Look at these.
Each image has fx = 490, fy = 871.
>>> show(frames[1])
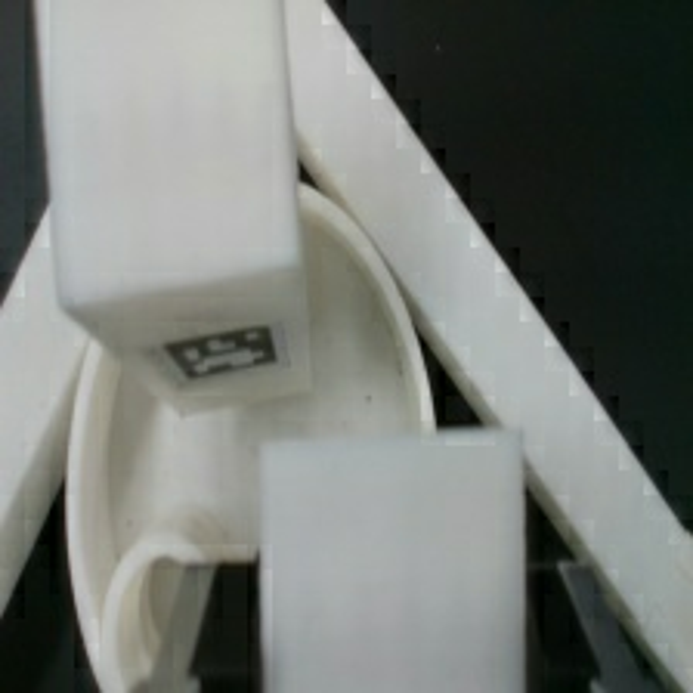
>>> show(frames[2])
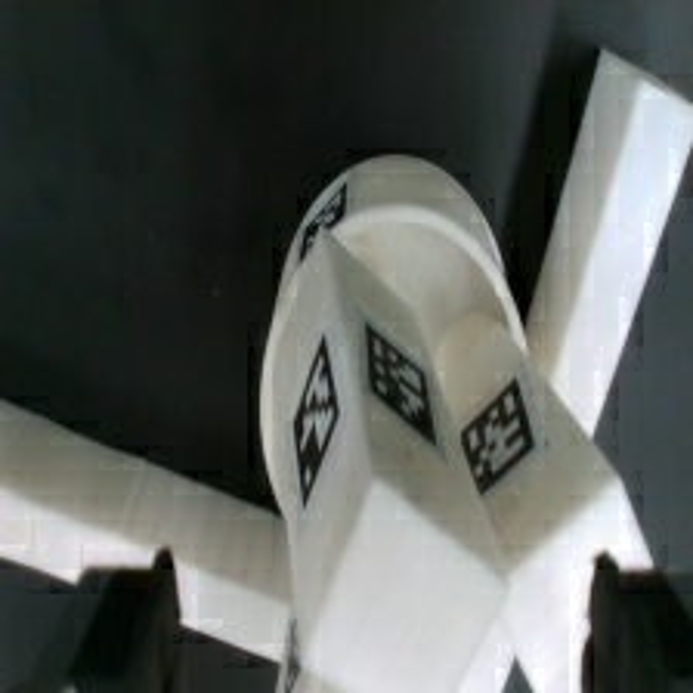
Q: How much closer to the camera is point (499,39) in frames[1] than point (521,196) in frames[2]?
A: 3.4 cm
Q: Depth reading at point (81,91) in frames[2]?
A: about 19.9 cm
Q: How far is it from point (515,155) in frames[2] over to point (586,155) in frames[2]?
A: about 2.7 cm
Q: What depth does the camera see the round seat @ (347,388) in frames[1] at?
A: about 15.5 cm
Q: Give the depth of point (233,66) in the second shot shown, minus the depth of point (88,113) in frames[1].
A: 12.0 cm
